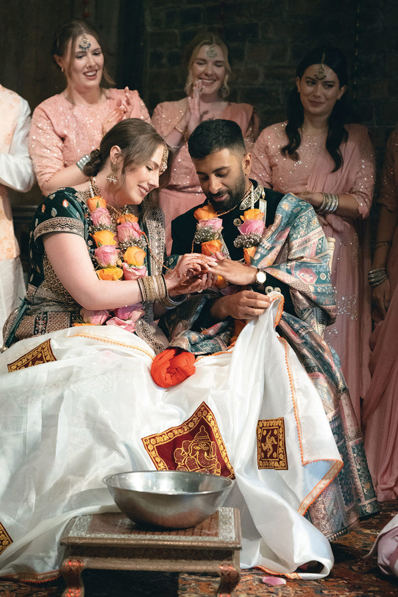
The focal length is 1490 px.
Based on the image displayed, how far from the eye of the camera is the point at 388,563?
5.11 metres

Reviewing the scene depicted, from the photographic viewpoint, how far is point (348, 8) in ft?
38.9

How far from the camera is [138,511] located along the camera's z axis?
4.27 m

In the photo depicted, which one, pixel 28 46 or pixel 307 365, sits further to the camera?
pixel 28 46

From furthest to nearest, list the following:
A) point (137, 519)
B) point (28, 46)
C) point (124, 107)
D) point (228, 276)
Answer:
point (28, 46) > point (124, 107) > point (228, 276) > point (137, 519)

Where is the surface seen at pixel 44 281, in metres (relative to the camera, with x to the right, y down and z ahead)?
(-0.65, -0.07, 6.21)

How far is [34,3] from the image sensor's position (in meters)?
10.9

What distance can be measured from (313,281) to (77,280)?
3.52 feet

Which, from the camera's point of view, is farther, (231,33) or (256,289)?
(231,33)

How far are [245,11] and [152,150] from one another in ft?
20.4

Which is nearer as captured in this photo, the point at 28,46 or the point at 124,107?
the point at 124,107

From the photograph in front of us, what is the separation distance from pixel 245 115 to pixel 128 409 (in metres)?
4.52

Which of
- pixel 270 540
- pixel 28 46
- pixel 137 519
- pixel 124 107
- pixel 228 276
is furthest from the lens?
pixel 28 46

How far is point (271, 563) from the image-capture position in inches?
203

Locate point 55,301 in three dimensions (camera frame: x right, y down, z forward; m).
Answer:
(-0.60, 0.01, 6.21)

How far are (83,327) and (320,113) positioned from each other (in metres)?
3.52

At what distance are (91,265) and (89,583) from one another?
4.88ft

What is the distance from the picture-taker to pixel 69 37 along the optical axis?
868 centimetres

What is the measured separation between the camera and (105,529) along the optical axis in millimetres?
4348

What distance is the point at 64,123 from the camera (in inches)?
342

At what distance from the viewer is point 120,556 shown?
4.18 m

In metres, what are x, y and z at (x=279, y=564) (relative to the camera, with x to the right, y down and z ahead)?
(0.28, 0.91, 5.10)

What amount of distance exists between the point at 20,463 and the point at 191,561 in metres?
1.15
